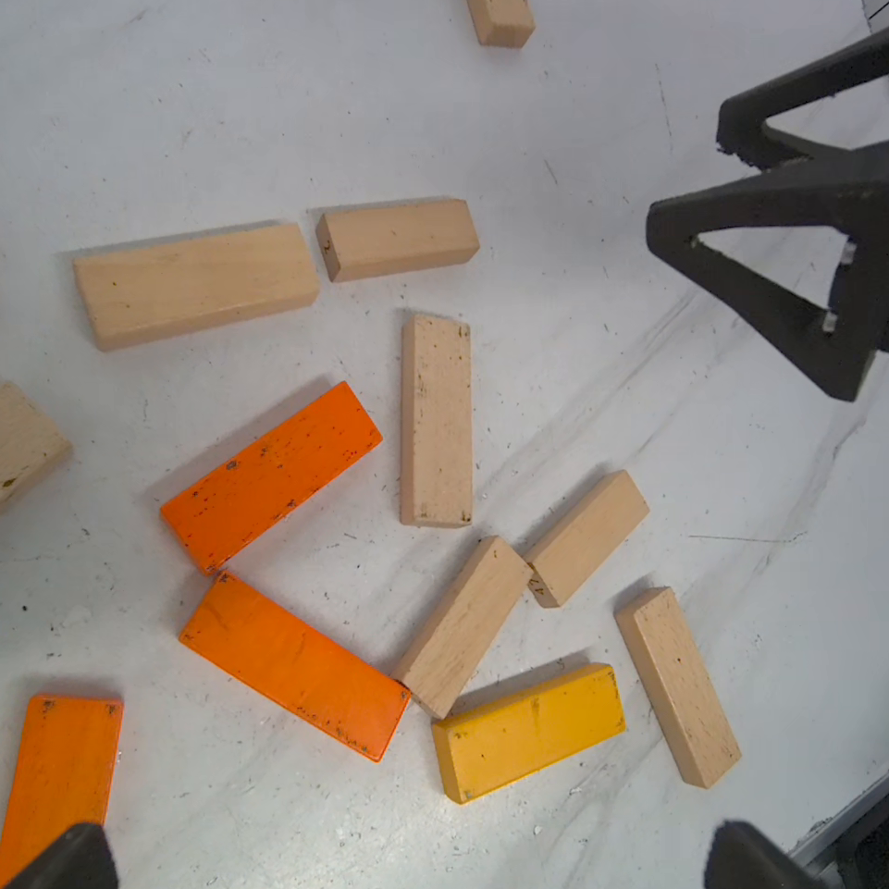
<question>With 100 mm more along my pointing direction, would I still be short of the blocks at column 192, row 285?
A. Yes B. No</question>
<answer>A. Yes</answer>
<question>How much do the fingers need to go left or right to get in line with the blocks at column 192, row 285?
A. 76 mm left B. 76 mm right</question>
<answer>A. 76 mm left</answer>
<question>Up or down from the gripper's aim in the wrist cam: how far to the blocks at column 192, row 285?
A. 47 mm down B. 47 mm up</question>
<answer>B. 47 mm up</answer>
